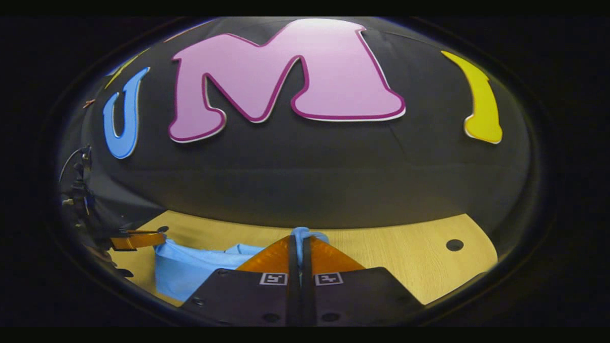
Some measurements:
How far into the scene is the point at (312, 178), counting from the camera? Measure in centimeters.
The camera is 26.6cm from the point at (312, 178).
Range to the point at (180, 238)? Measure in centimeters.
It's roughly 32.9cm from the lens.
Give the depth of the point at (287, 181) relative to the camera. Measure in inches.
It's about 10.8in away.
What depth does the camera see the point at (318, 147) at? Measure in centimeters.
Depth: 23.1cm.
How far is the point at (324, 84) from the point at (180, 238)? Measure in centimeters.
It's about 61.6cm.
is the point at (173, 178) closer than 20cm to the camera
No.
